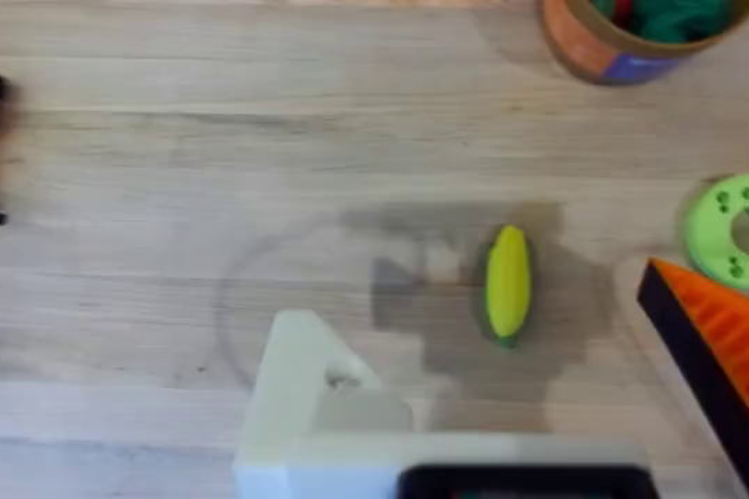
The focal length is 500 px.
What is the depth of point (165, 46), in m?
0.42
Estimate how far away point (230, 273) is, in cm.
41.8
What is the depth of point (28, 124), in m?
0.42
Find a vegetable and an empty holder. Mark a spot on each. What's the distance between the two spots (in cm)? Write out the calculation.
Vegetable: at (508, 282), depth ≈ 38.1 cm
Empty holder: at (598, 50), depth ≈ 35.0 cm
Difference in the image plane ≈ 17.1 cm
Depth difference = 38.1 - 35.0 = 3.1 cm
Straight-line distance = √(difference in the image plane² + depth difference²) = √(17.1² + 3.1²) = 17.4 cm
